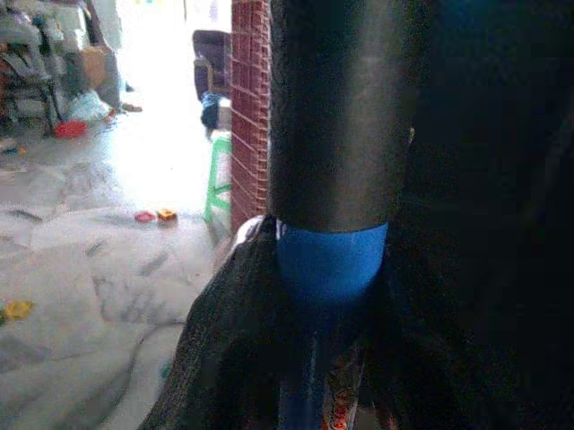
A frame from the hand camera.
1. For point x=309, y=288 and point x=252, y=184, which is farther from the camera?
Point x=252, y=184.
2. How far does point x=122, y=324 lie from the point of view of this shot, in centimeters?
112.8 cm.
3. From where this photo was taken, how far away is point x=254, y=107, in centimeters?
71.0 cm.
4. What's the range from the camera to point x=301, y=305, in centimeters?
6.8 cm.
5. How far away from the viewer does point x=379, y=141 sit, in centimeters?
5.7 cm.
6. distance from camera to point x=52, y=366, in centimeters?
98.0 cm.
